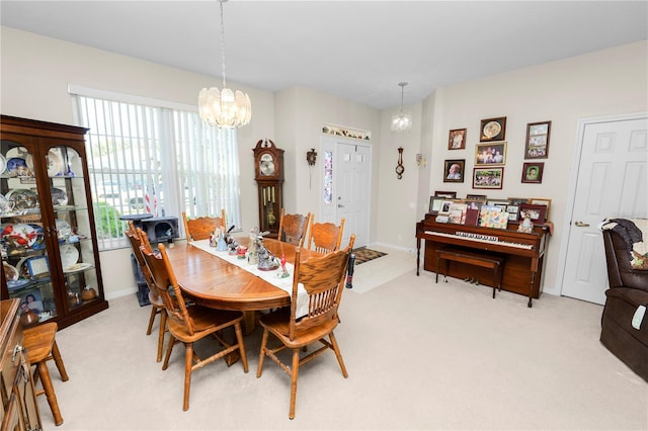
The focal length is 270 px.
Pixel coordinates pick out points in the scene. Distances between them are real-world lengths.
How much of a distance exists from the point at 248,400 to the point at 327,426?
53cm

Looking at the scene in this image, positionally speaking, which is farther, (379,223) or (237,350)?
(379,223)

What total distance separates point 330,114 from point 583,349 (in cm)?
397

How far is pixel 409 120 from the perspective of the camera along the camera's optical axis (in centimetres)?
380

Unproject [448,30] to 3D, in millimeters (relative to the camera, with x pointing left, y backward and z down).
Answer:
(-1107, -2447, -1649)

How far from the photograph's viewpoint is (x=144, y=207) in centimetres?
321

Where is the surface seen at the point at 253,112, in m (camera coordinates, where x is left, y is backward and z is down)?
(1.02, -3.97, -1.49)

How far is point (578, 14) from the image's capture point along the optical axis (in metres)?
2.21

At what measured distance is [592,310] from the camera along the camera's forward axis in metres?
2.89

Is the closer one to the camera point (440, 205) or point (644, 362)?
point (644, 362)

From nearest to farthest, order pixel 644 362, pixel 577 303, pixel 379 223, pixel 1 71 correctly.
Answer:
pixel 644 362 < pixel 1 71 < pixel 577 303 < pixel 379 223

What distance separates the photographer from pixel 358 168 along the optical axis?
500 centimetres

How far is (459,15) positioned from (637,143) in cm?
225

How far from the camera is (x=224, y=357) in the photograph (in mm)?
2094

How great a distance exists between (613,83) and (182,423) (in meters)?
4.68

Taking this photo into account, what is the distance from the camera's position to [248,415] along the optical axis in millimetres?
1622

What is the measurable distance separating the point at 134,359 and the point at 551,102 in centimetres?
481

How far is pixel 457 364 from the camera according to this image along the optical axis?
205cm

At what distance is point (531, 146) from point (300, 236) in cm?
295

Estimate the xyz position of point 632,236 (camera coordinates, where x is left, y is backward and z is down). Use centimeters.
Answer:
(-244, -217, 16)

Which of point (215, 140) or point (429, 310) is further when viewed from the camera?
point (215, 140)

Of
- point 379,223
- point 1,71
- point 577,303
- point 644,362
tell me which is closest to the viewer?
point 644,362

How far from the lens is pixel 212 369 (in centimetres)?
199
